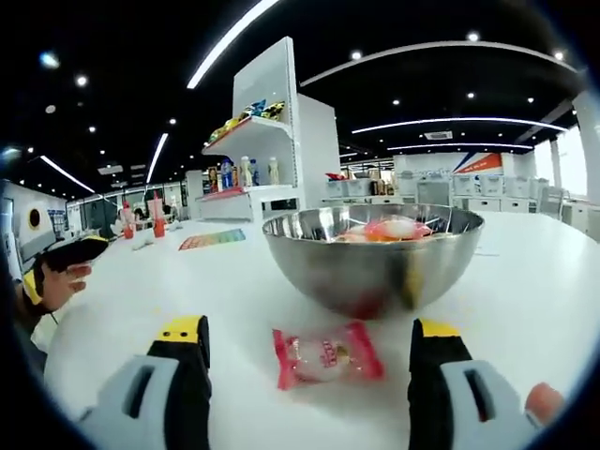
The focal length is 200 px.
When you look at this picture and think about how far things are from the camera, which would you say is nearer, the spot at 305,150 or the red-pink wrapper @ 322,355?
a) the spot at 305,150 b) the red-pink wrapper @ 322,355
b) the red-pink wrapper @ 322,355

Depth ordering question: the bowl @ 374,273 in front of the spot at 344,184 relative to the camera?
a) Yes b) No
a) Yes

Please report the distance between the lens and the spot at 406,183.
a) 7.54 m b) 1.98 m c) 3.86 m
b) 1.98 m

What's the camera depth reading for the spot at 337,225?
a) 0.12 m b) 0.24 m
b) 0.24 m

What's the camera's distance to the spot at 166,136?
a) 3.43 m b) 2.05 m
a) 3.43 m

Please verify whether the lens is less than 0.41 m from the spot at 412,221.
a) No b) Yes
b) Yes

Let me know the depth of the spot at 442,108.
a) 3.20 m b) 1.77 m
a) 3.20 m

